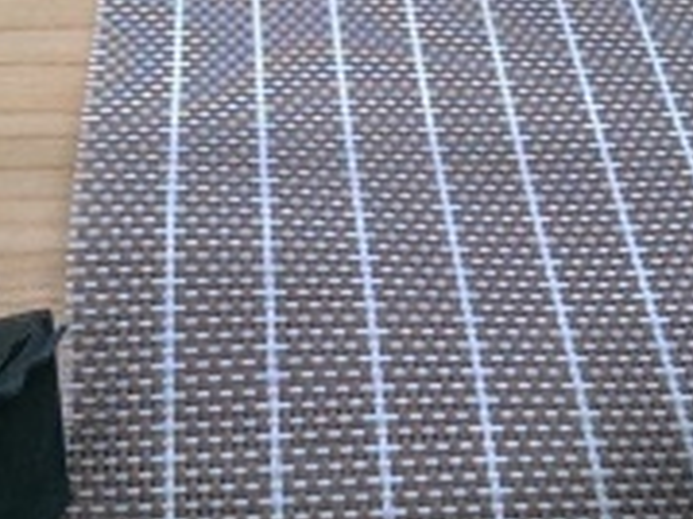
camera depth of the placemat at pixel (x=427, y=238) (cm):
12.0
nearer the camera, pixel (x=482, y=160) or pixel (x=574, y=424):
pixel (x=574, y=424)
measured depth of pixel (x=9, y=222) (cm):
11.9
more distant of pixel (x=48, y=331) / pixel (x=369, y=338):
pixel (x=369, y=338)
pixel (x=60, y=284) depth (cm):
11.4
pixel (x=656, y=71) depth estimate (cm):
13.8
